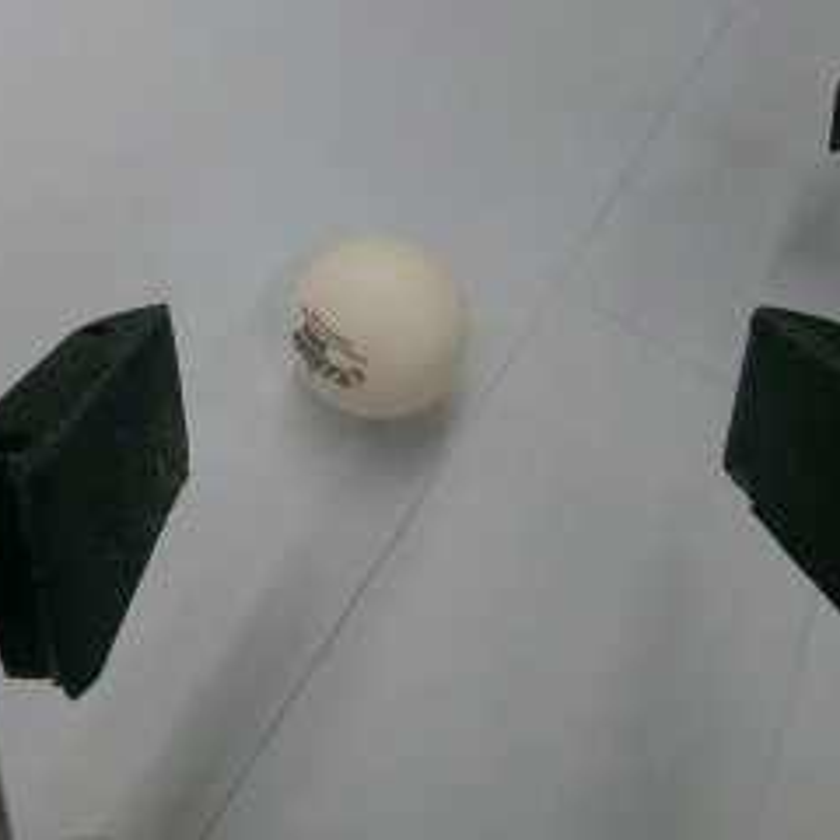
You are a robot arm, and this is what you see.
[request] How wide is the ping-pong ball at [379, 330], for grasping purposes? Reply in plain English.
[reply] It measures about 0.037 meters.
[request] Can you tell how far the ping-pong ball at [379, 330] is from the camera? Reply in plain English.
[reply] Estimated at 0.151 meters.
